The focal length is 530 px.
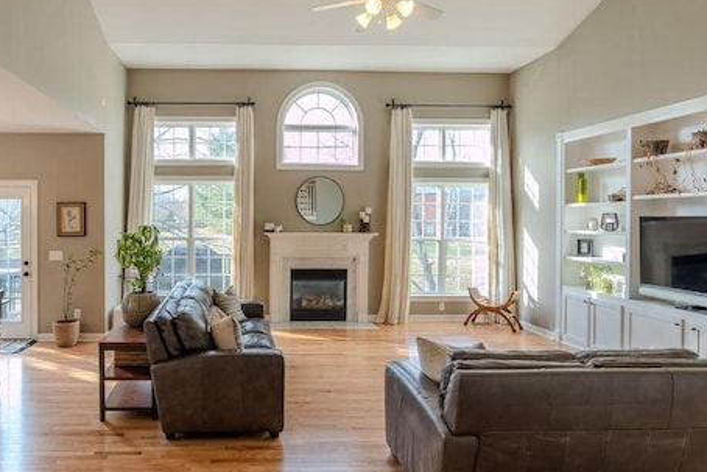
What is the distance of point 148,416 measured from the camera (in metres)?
4.00

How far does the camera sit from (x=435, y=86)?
8356mm

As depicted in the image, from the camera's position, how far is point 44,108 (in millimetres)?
4957

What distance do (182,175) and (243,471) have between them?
5.54 metres

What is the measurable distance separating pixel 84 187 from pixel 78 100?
1.40 m

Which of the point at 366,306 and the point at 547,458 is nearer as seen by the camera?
the point at 547,458

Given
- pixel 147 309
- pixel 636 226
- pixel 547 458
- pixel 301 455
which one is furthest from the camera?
pixel 636 226

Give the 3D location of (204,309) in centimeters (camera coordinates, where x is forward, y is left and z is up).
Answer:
(444, 129, -63)

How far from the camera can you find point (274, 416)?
12.0ft

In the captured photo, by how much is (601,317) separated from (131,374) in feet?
16.9

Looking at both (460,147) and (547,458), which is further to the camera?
(460,147)

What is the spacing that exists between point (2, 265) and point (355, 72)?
5.63 metres

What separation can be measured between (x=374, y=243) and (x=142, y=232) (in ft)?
12.5

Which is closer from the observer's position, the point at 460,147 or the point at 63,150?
the point at 63,150

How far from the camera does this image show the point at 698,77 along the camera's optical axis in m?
5.29

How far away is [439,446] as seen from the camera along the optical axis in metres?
2.61

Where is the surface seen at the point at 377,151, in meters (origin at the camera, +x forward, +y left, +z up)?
(8.25, -0.35, 1.29)

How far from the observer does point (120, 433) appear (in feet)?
12.0

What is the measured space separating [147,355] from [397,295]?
473 cm

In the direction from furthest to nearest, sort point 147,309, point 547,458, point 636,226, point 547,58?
point 547,58 > point 636,226 > point 147,309 > point 547,458

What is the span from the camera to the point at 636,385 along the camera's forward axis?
267cm

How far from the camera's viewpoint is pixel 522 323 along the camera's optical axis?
321 inches

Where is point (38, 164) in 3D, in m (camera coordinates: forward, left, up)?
(6.31, 3.99, 0.91)
